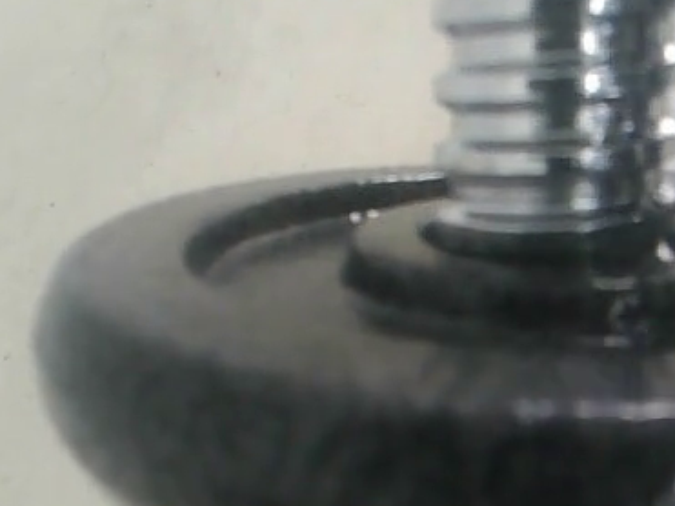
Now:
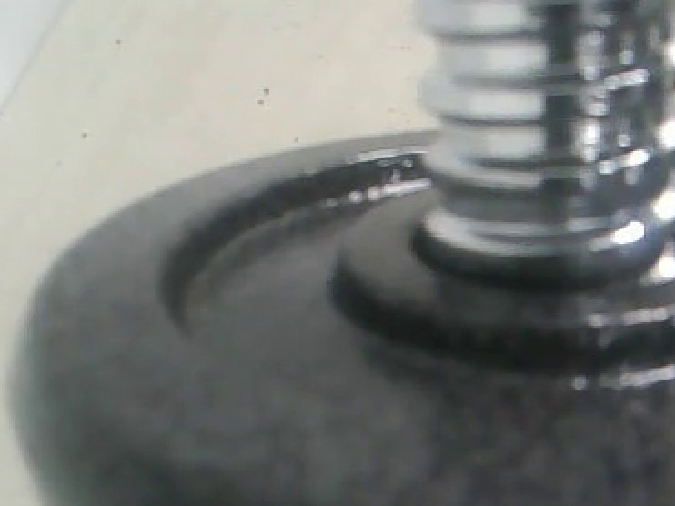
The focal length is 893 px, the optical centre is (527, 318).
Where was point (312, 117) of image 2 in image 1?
[22, 317]
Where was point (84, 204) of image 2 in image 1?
out of view
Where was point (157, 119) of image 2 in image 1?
out of view
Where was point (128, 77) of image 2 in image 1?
out of view
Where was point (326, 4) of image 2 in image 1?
[34, 201]
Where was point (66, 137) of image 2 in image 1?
out of view
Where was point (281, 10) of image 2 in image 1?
out of view
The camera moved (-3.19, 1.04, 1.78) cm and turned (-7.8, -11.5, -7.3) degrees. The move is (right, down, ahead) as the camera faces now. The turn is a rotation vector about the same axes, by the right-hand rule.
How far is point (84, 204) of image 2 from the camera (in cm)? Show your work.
Match in image 1: out of view, so can't triangulate
Depth by eye: about 41.6 cm
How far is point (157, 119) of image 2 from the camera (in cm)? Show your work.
Match in image 1: out of view, so can't triangulate
Depth by eye: about 41.2 cm
